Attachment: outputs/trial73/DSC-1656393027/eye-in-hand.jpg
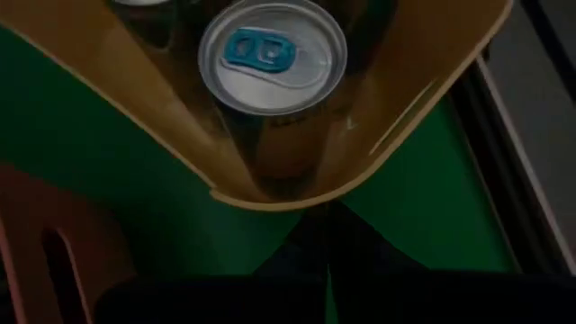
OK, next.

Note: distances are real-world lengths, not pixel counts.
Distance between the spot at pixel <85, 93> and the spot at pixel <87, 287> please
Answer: I get 0.198 metres.
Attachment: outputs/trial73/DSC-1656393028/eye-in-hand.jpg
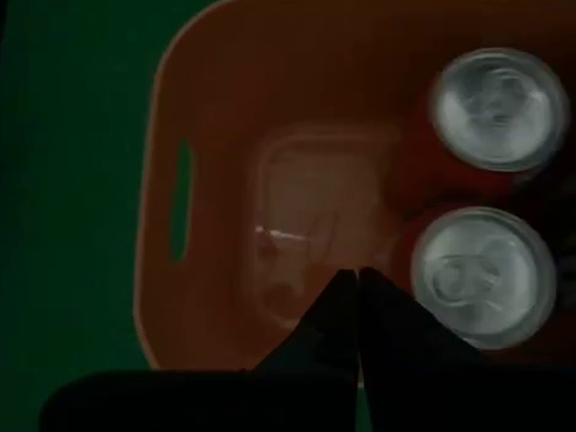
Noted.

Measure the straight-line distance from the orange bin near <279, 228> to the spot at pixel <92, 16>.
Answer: I'd say 0.232 metres.
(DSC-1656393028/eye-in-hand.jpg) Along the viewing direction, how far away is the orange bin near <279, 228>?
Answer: Somewhere near 0.272 metres.
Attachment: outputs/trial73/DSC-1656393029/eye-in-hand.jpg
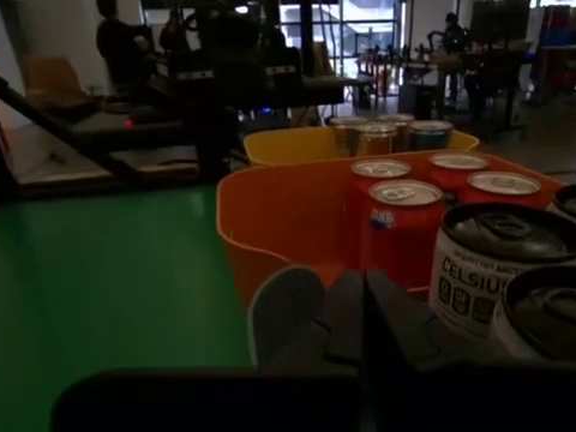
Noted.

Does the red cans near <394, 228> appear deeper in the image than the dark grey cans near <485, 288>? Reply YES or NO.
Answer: YES.
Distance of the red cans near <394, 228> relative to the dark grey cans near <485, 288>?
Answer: My estimate is 0.136 metres.
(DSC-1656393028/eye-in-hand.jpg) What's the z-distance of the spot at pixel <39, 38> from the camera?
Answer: 0.328 metres.
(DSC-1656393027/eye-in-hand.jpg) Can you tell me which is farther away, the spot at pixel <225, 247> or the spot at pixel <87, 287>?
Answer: I think the spot at pixel <225, 247>.
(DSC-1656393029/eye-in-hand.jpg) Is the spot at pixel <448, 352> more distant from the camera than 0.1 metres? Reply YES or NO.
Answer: NO.
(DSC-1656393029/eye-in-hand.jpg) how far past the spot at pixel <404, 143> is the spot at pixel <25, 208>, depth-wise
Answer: 0.207 metres.
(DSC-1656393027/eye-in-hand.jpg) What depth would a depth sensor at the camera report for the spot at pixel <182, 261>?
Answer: It's roughly 0.227 metres from the lens.
